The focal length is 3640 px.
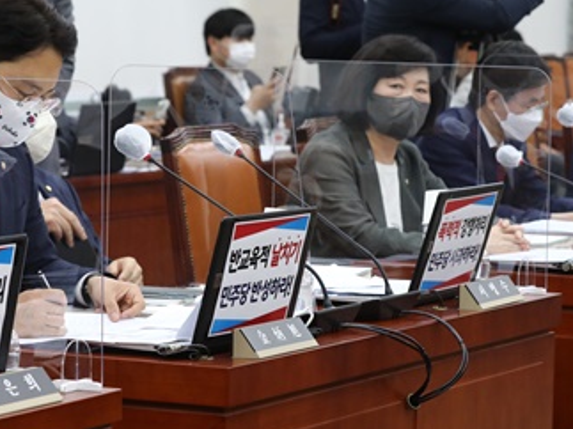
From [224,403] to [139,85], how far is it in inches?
53.8

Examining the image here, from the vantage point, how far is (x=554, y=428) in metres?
6.66

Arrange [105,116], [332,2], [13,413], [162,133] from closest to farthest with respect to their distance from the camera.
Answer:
[13,413] < [105,116] < [162,133] < [332,2]

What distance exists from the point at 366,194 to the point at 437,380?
2.08ft

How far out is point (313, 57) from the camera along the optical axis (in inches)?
388

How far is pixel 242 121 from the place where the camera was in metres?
6.01

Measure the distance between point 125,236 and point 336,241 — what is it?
0.44 metres

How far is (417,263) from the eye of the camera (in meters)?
5.63

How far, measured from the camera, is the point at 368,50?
6479 mm

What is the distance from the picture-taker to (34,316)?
13.9 ft

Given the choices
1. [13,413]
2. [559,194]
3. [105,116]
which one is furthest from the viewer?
[559,194]

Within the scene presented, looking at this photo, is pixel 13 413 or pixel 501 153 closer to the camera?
pixel 13 413

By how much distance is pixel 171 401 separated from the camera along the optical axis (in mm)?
4455

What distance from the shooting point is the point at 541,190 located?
21.4 feet

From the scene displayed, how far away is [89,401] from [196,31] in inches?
431

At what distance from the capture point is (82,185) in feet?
17.5

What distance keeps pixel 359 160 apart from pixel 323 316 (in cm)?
98

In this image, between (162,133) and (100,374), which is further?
(162,133)

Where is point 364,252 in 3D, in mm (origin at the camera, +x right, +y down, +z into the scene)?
(123, 60, 5729)

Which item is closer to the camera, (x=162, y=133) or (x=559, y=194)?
(x=162, y=133)

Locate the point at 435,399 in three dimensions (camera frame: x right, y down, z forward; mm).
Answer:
(220, 273, 5368)

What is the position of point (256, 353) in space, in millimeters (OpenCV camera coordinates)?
(-38, 175, 4575)

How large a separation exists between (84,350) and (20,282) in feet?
1.07
